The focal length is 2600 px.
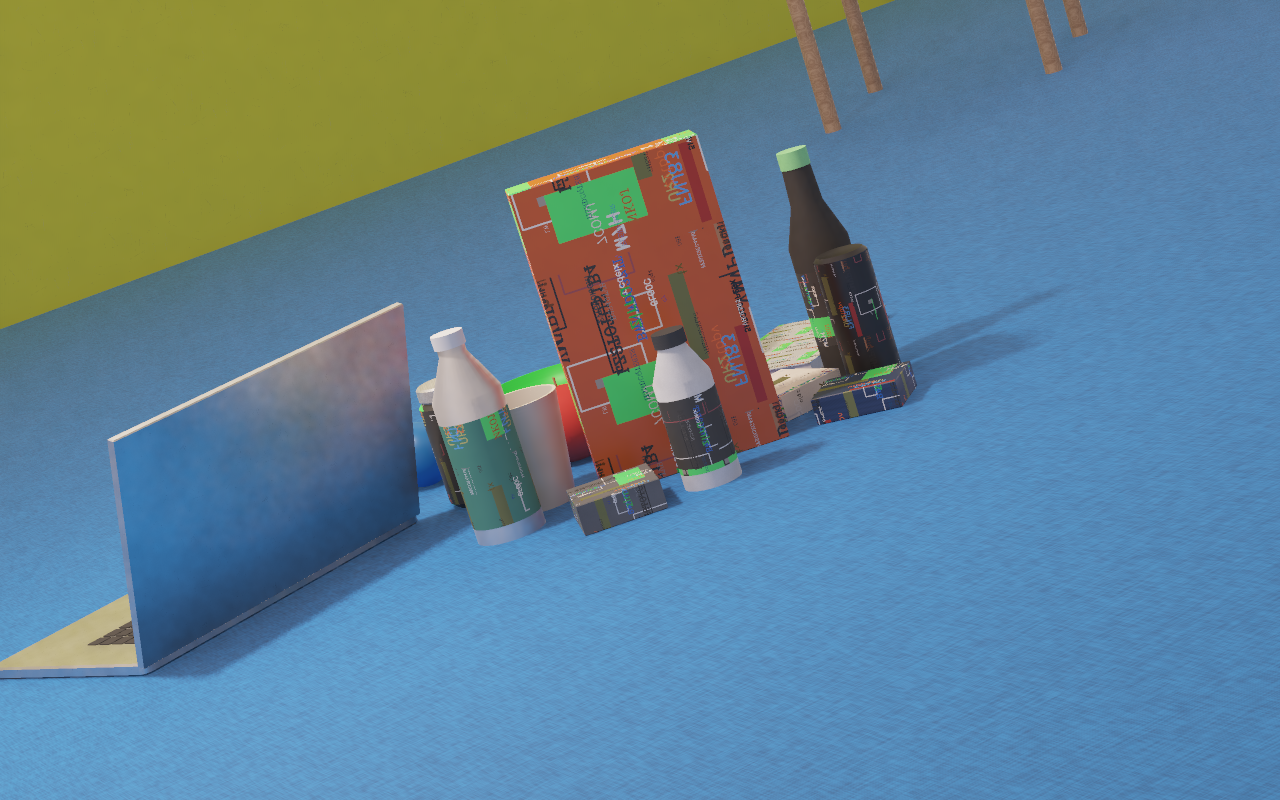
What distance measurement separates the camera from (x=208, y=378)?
383.0cm

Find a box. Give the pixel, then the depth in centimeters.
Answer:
[617, 499], 227.1 centimeters

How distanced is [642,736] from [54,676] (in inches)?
32.82

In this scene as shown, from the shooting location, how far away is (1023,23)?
16.430 ft

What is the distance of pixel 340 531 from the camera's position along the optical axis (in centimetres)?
243.4

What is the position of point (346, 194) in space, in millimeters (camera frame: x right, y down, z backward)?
(-641, -449, -5687)

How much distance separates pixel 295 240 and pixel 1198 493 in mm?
3593

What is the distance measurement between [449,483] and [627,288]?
0.30m

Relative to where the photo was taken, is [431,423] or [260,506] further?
[431,423]

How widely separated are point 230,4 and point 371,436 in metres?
3.29

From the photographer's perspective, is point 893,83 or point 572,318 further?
point 893,83

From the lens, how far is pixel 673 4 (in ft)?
19.80

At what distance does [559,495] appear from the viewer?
7.901 feet

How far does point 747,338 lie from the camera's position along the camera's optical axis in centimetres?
237.5

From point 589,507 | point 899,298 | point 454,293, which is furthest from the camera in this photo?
point 454,293

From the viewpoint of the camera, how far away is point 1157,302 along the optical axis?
246.0 cm

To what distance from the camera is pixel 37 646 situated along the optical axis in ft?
8.06

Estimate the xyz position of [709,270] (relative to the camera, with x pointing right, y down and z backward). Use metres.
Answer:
(0.063, -0.117, -2.360)
